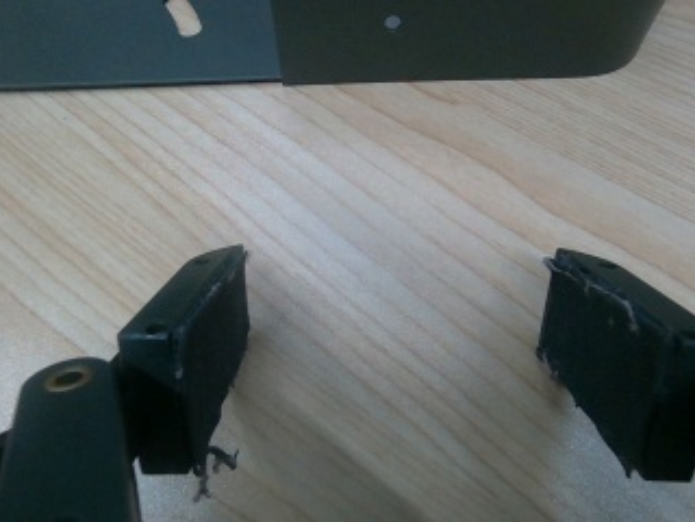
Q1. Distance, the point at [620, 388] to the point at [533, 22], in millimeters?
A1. 105 mm

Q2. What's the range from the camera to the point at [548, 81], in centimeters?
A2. 14.7 cm

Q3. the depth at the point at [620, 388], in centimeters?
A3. 7.1 cm

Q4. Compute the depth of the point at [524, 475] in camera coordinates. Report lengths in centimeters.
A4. 9.3 cm

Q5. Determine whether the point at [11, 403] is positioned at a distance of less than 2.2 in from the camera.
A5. No

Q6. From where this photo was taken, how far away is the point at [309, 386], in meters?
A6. 0.102 m

